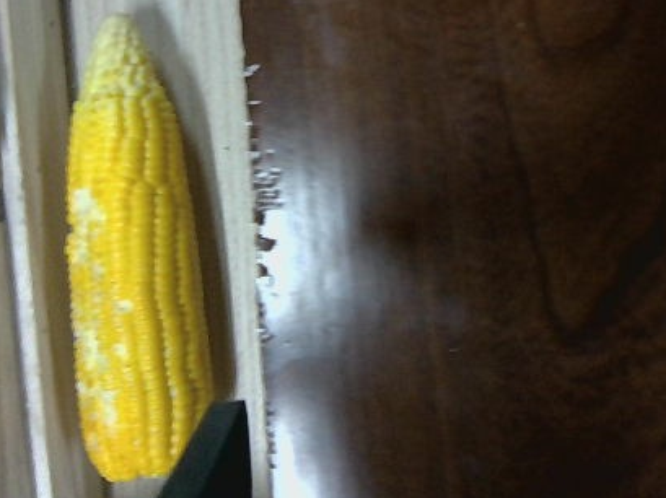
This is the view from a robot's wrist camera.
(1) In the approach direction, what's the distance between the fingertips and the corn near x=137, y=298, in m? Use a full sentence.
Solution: The remaining forward travel before the fingers are even with the corn near x=137, y=298 is 0.125 m.
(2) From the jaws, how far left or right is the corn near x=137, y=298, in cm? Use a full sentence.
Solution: The left-right offset of the corn near x=137, y=298 with respect to the end effector is 11.9 cm to the left.
